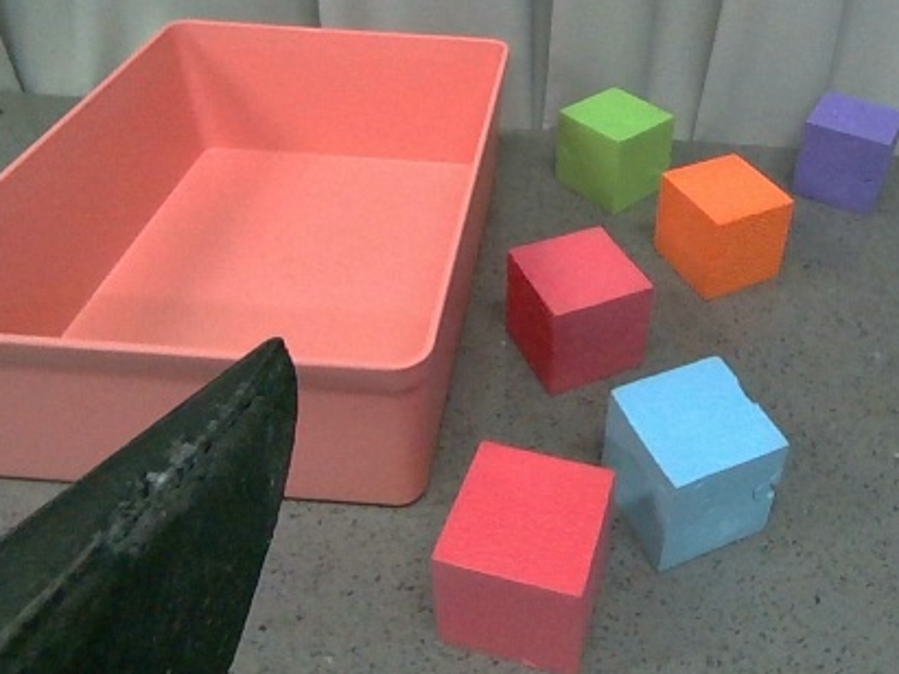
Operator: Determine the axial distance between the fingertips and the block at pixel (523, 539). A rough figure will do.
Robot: Roughly 15 cm
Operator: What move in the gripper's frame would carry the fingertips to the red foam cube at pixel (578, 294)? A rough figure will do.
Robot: Left: 1 cm, down: 20 cm, forward: 29 cm
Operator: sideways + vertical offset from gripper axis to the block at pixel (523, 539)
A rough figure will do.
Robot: Left: 3 cm, down: 21 cm
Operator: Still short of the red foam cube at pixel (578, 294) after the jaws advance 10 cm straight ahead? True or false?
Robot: True
